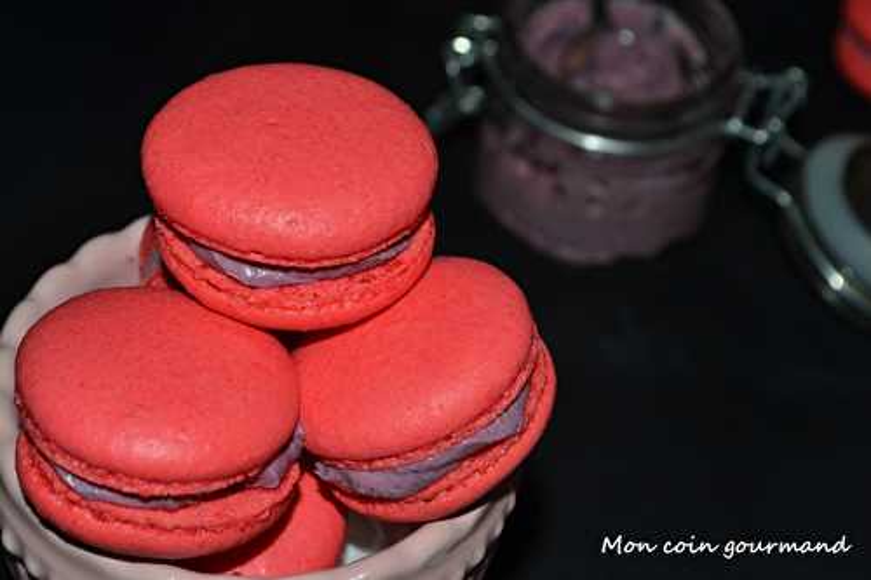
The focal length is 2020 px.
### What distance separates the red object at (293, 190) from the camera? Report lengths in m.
That's 0.304 meters.

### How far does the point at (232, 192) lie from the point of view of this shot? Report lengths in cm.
The camera is 30.3 centimeters from the point at (232, 192).

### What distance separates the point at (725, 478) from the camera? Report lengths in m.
It's roughly 0.412 meters from the lens.

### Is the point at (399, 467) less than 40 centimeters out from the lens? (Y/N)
Y

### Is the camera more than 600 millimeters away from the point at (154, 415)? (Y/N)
N

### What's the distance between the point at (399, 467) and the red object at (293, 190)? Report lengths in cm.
~4.5 centimeters

